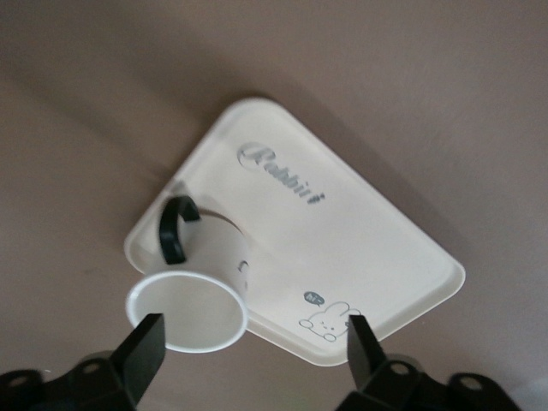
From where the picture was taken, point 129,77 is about 248 millimetres away.
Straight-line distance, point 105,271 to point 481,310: 426 millimetres.
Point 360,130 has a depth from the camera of 270 millimetres.
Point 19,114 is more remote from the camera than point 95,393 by 166 millimetres.
